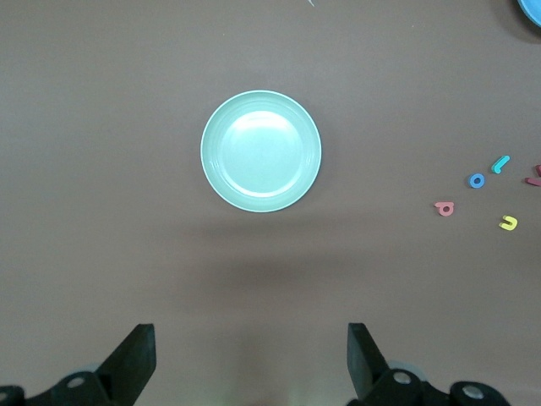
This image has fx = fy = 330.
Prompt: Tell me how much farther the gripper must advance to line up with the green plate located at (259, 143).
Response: Roughly 400 mm

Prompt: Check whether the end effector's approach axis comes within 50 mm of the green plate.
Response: Nope

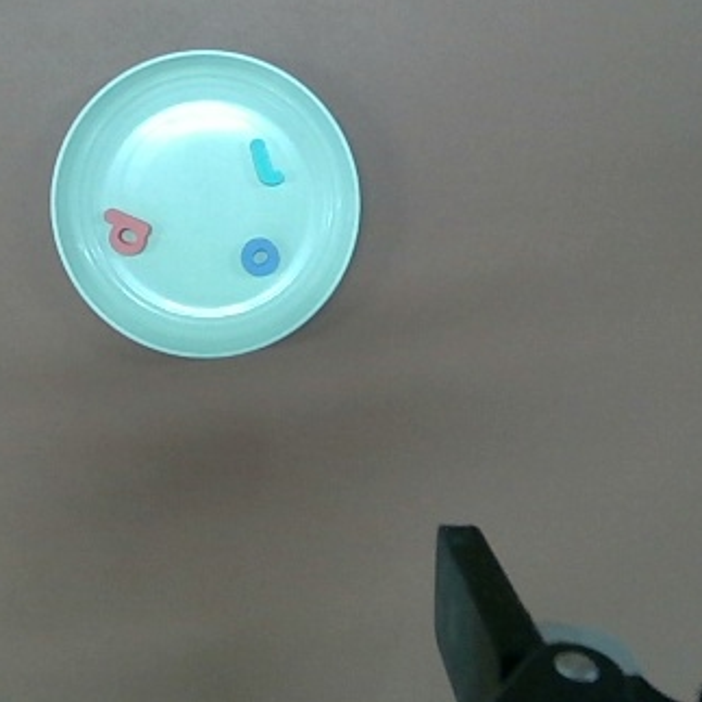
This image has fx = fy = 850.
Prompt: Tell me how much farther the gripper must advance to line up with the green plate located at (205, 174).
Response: Roughly 398 mm

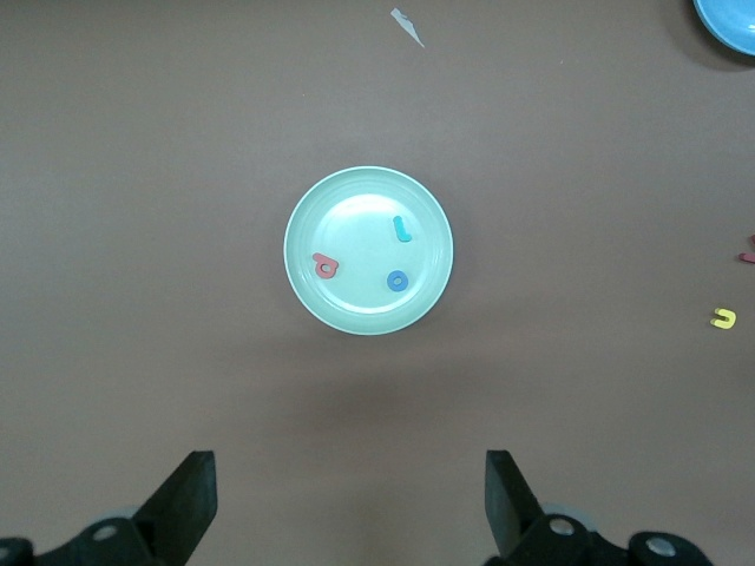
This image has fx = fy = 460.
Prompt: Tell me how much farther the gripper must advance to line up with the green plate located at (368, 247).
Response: Roughly 396 mm

